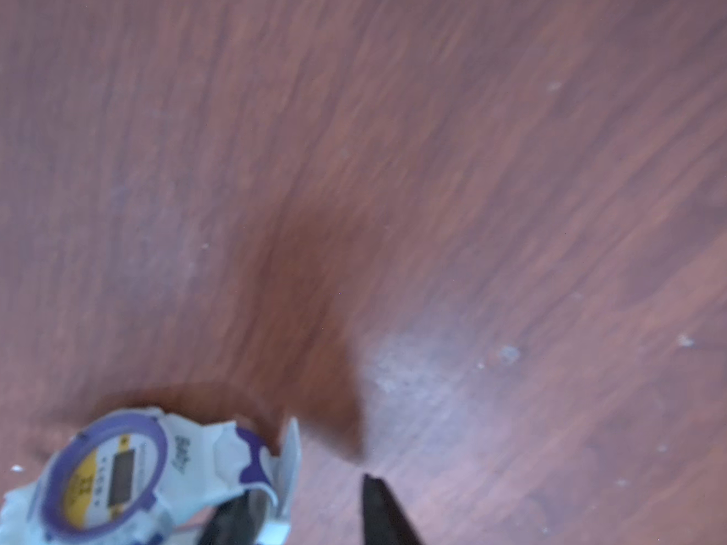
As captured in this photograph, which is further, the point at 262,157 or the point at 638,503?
the point at 638,503

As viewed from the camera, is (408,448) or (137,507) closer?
(137,507)

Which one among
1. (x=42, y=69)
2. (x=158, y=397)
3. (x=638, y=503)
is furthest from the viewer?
(x=638, y=503)

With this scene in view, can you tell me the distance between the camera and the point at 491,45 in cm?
7.1

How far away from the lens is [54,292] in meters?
0.072

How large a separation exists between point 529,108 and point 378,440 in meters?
0.080

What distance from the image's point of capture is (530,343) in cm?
9.5

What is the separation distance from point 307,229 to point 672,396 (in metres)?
0.105

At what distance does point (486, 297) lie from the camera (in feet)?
0.292

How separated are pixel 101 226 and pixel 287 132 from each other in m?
0.042

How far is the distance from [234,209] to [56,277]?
41 millimetres

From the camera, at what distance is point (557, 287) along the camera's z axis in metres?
0.091

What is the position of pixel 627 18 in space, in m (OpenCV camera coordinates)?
(0.045, -0.042, 0.073)

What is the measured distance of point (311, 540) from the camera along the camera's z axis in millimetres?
111

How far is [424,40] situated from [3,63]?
0.244 feet

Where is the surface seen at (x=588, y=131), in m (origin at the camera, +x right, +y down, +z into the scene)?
(0.043, -0.026, 0.080)

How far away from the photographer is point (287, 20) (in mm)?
63

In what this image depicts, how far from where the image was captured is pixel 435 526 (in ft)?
0.380

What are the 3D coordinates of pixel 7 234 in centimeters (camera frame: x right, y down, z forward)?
(-7.3, -0.8, 6.6)

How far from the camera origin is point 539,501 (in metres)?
0.117

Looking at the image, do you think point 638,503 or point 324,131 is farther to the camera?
point 638,503

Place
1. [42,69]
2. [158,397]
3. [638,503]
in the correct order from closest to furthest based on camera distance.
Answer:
[42,69], [158,397], [638,503]

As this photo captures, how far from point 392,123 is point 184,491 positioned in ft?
0.266
